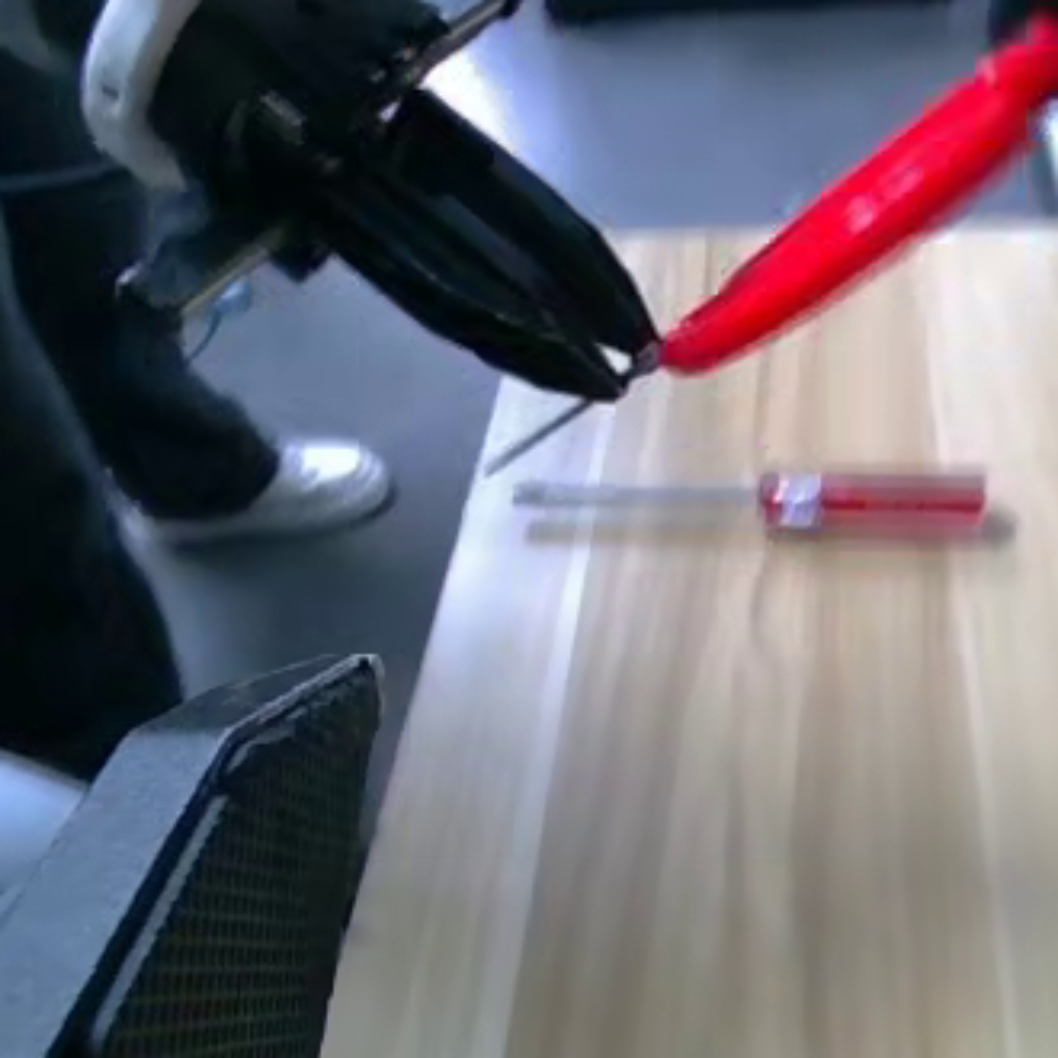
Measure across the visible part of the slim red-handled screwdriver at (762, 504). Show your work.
True span ≈ 18.3 cm
Opposite edges: (517, 504), (992, 504)
Span in pixels = 992 - 517 = 475 px
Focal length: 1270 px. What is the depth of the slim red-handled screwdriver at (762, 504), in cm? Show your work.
Depth = focal length × true span / span in pixels = 1270 × 18.3 / 475 = 48.9 cm
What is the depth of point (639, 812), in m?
0.397
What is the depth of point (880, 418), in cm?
52.3
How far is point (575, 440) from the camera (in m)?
0.526
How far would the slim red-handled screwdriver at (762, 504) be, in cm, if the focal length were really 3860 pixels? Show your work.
Depth = focal length × true span / span in pixels = 3860 × 18.3 / 475 = 148.7 cm
